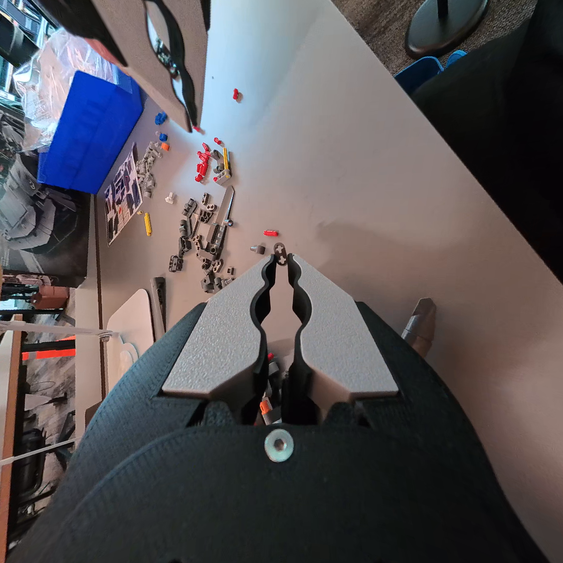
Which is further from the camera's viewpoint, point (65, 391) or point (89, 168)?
point (65, 391)

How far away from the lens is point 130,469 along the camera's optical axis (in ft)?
0.150

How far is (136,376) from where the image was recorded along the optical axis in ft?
0.220

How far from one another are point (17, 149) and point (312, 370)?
81.8 centimetres

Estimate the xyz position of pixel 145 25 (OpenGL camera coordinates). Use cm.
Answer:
(-8.0, 15.0, -13.9)

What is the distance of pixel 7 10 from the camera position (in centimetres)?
331.8

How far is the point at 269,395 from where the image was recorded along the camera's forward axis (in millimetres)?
191

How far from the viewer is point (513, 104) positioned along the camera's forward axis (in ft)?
0.784

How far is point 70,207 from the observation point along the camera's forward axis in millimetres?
577

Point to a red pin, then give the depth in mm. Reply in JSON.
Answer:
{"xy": [271, 232], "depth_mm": 222}

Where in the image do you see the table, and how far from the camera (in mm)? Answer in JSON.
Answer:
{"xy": [350, 182], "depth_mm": 185}

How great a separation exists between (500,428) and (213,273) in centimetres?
25.9

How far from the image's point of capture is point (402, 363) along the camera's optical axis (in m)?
0.071

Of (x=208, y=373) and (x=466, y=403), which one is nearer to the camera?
(x=208, y=373)

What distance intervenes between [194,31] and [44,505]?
478.3 centimetres

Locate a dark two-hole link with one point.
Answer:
(280, 254)

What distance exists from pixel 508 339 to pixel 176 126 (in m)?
0.463

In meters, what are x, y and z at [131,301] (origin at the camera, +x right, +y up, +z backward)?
(-0.251, -0.033, -0.394)

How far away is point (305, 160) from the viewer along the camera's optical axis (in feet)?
0.699

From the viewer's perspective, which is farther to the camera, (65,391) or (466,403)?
(65,391)
